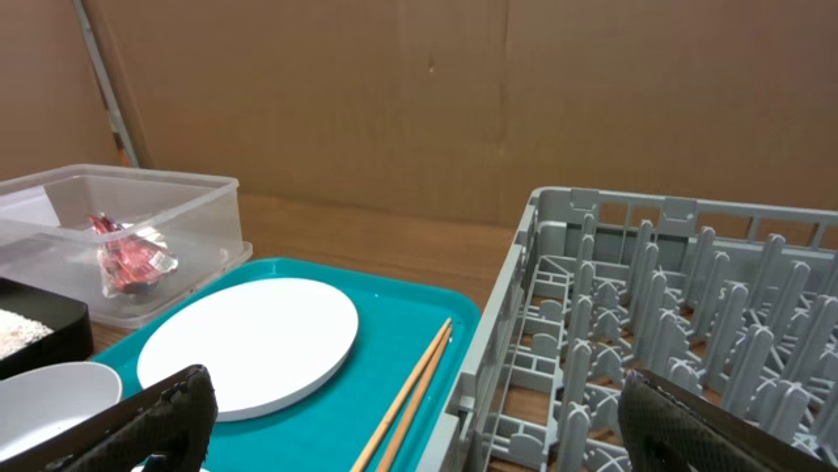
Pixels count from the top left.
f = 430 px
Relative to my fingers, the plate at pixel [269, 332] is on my left.
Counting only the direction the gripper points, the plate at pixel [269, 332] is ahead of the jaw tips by 261 millimetres.
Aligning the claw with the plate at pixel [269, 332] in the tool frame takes 143 millimetres to the left and 185 millimetres down.
